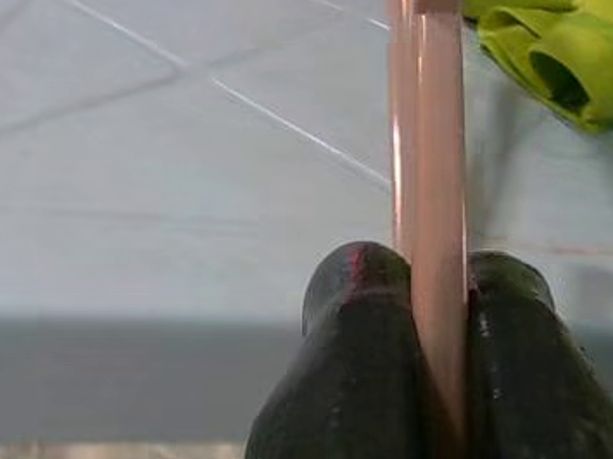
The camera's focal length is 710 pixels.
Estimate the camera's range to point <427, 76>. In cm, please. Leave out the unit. 8.6
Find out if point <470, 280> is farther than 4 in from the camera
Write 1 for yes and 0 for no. 0
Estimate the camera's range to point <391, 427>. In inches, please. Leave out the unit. 2.3
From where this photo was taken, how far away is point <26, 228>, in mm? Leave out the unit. 173
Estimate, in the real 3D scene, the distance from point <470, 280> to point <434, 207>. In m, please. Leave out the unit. 0.010
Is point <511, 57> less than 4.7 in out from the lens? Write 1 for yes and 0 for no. 0
